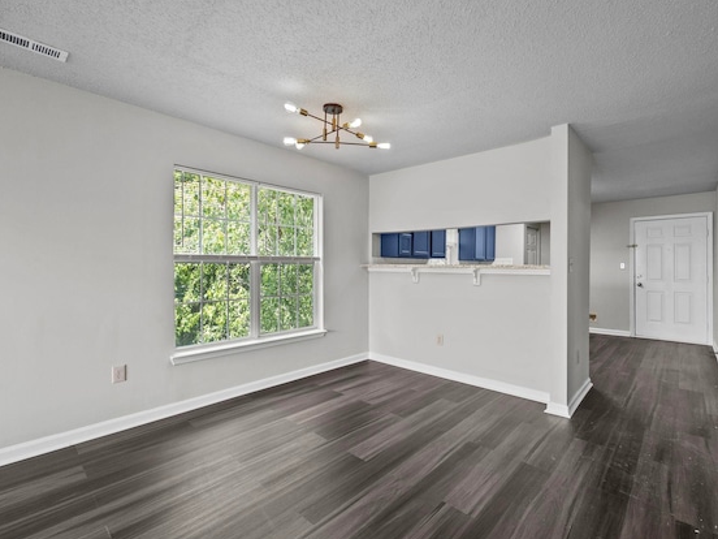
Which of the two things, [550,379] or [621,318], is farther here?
[621,318]

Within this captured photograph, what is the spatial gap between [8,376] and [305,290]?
2517 mm

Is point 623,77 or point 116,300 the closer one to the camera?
point 623,77

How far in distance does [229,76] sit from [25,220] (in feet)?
5.44

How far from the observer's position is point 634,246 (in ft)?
20.4

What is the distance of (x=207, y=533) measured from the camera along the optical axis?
1767mm

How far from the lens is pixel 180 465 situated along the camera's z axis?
2.37 meters

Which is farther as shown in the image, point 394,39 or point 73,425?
point 73,425

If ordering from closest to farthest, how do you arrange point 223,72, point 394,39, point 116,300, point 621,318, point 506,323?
point 394,39
point 223,72
point 116,300
point 506,323
point 621,318

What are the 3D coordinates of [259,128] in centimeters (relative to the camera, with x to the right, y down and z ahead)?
(-90, -128, 334)

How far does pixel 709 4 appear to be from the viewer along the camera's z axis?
65.0 inches

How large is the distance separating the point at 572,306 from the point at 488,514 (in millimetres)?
2126

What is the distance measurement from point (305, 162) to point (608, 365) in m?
4.53

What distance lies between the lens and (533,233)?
18.2 ft

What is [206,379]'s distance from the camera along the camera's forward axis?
3.35 metres

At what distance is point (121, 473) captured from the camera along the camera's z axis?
230cm

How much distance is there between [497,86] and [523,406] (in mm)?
2694

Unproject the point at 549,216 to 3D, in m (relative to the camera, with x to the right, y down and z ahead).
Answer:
(1.80, -0.50, 3.38)

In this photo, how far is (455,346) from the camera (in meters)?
4.11

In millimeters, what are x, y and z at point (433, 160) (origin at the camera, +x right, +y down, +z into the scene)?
(887, -1282, 4279)

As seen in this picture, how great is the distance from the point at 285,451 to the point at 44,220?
2.28 m

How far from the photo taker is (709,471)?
2190mm

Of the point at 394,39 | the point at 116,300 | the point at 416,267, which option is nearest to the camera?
the point at 394,39
